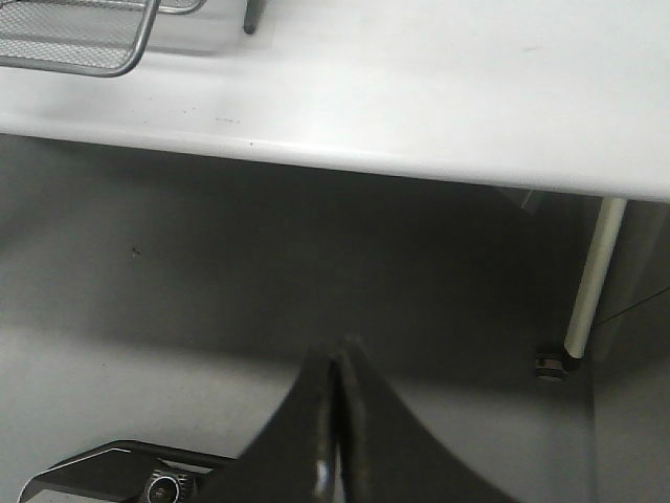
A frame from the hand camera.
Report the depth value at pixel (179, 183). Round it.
123 cm
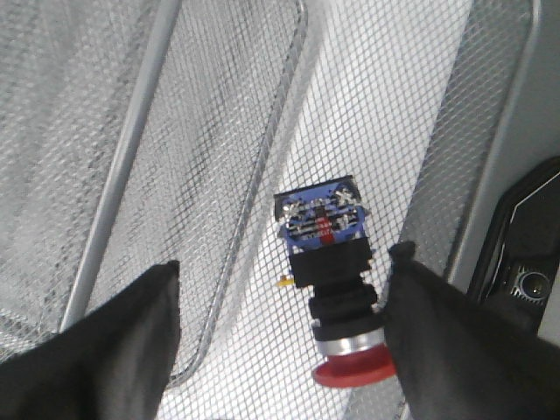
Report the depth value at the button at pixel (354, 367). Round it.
17 cm
